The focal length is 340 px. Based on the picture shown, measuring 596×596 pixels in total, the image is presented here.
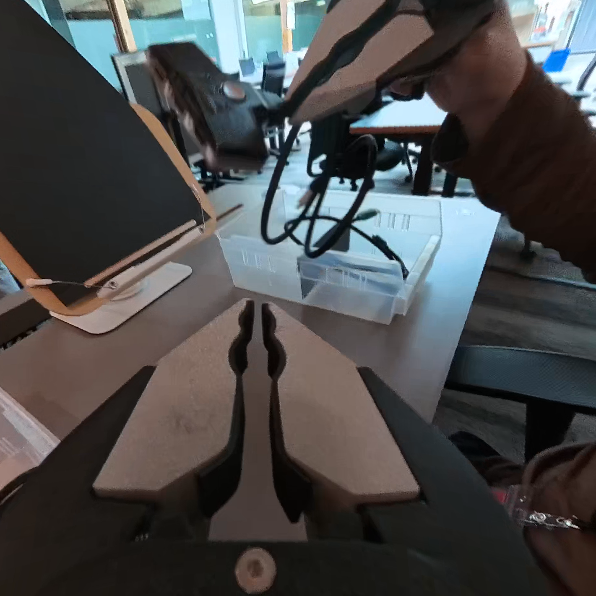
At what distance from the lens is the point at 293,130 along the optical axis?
28.6 centimetres

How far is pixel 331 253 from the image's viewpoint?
446 millimetres

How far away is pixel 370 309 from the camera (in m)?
0.475

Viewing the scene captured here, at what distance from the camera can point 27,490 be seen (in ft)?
0.179

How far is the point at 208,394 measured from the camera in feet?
0.268

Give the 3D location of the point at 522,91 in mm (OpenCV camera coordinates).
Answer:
(175, -160, 314)

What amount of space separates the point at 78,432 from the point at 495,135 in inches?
14.96

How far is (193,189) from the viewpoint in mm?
586

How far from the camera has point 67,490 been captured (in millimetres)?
56

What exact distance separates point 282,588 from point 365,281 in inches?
16.54

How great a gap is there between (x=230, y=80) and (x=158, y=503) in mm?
237

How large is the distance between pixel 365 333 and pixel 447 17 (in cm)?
31.4

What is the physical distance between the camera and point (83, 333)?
0.492 metres

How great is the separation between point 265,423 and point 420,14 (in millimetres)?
347

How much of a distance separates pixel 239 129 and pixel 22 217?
33.7 centimetres

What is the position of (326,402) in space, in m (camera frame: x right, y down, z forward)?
(0.007, 0.027, 0.083)

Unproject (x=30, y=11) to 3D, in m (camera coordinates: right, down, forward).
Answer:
(-0.410, -0.431, 0.522)

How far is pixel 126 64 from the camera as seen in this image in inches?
35.94
